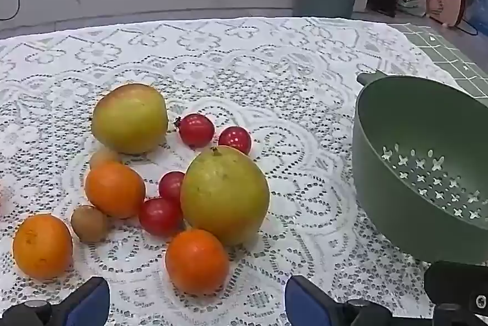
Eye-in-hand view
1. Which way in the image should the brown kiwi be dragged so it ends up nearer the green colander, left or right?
right
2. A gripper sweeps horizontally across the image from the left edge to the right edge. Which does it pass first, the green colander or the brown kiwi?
the brown kiwi
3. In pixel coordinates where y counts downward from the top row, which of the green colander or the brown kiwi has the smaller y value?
the green colander
